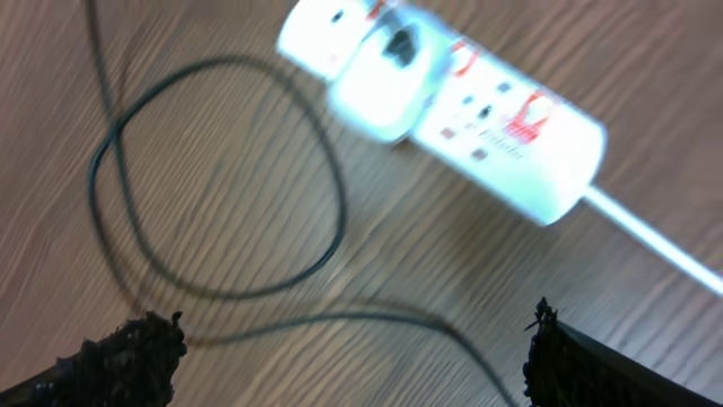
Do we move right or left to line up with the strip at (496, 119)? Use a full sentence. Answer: Compared with the jaws, the strip at (496, 119) is off to the right.
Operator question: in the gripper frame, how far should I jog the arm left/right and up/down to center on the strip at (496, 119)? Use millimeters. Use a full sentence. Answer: The in-plane displacement from the gripper axis to the strip at (496, 119) amounts to 80 millimeters to the right and 26 millimeters up.
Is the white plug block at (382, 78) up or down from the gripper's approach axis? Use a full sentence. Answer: In the gripper's own frame, the vertical direction toward the white plug block at (382, 78) is up.
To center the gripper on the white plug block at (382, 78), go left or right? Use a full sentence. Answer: To line up with the white plug block at (382, 78), the gripper must shift right.
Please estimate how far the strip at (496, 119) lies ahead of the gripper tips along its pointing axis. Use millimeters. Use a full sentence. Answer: For the fingertips to be even with the strip at (496, 119), the arm must advance 145 millimeters.
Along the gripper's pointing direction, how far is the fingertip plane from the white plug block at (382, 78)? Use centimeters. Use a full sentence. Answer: To be level with the white plug block at (382, 78), the gripper must still advance 14.3 centimeters.
